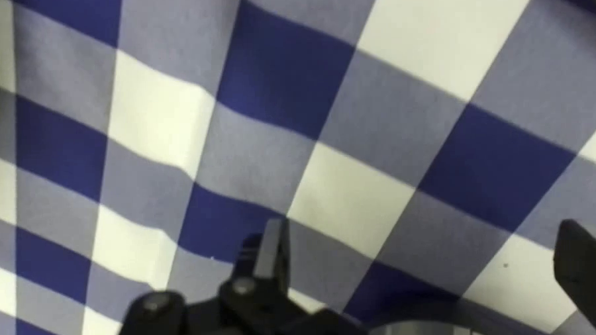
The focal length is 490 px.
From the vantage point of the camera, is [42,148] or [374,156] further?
[42,148]

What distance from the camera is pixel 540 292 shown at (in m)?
0.204

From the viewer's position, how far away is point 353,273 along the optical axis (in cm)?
22.5

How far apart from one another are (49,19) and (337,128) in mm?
120

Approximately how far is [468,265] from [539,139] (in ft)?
0.213

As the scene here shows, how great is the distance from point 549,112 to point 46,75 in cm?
19.9

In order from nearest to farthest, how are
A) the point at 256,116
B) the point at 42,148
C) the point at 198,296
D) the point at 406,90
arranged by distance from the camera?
the point at 406,90, the point at 256,116, the point at 42,148, the point at 198,296

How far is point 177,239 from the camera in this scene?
0.243 metres

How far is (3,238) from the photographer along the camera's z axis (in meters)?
0.277

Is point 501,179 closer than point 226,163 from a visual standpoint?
Yes

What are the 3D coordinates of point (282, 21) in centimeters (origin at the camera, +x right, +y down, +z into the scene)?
(-0.5, -5.1, 17.3)

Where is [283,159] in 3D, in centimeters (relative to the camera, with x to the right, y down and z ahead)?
(-0.6, -0.3, 20.3)

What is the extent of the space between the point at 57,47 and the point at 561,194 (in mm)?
206

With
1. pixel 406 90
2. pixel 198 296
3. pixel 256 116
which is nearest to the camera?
pixel 406 90

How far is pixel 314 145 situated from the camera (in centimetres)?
19.6

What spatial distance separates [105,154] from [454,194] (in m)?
0.154

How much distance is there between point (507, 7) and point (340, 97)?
64 mm

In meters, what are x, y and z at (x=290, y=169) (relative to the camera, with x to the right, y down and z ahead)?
(-0.003, 0.001, 0.204)

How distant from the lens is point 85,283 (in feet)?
0.916

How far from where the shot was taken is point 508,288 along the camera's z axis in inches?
8.14

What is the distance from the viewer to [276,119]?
0.636ft

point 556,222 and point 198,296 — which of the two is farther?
point 198,296

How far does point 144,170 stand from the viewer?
0.741 ft
